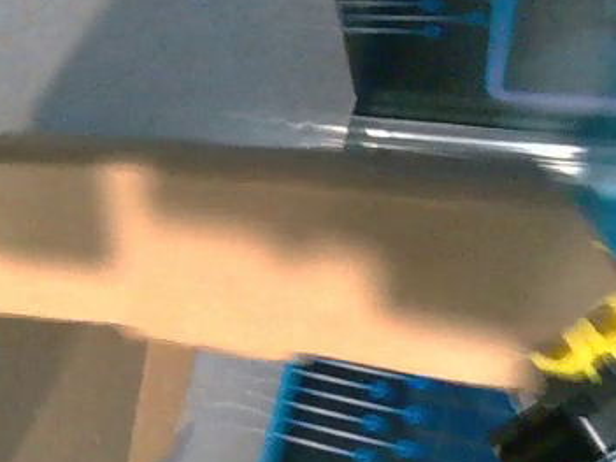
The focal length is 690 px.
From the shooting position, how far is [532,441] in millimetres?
279

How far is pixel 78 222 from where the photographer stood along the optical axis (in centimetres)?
15.2

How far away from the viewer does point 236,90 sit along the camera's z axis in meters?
0.44

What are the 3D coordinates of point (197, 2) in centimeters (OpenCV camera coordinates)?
(-6.0, -12.1, 37.4)

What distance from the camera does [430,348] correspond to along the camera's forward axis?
0.15 m

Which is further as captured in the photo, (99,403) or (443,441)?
(443,441)

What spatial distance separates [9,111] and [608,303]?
20.3 cm

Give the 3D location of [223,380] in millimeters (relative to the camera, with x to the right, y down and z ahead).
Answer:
(-62, 110, 494)

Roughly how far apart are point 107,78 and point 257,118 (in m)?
0.19

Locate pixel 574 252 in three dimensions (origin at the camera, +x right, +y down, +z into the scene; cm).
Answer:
(5.9, 0.5, 15.8)

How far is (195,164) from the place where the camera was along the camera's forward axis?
0.500 feet

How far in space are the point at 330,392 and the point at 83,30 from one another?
54.2cm

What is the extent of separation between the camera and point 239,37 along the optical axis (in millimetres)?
435

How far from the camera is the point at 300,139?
1.931 ft

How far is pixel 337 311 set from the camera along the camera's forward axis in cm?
15.0

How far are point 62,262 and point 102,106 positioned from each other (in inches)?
6.32

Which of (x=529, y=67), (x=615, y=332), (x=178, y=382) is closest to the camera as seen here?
(x=615, y=332)

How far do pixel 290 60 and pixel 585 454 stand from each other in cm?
36.8

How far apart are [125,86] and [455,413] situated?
52.6cm

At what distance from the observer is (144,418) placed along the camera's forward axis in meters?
0.37

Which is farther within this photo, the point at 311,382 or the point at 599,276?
the point at 311,382

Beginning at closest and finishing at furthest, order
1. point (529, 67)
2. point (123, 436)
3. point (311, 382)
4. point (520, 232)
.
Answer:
point (520, 232) → point (123, 436) → point (529, 67) → point (311, 382)

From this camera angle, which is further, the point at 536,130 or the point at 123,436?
the point at 536,130
